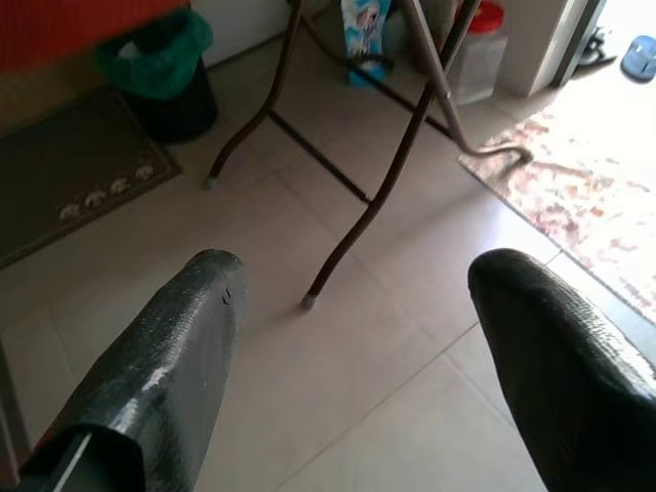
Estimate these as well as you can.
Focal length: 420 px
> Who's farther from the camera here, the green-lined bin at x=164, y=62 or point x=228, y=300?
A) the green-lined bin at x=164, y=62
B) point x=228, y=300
A) the green-lined bin at x=164, y=62
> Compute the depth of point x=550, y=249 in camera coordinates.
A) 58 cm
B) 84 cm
B) 84 cm
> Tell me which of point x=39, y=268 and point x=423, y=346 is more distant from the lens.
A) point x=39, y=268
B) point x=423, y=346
A) point x=39, y=268
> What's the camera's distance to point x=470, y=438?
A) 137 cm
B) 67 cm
B) 67 cm
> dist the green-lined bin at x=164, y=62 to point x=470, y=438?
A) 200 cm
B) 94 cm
B) 94 cm
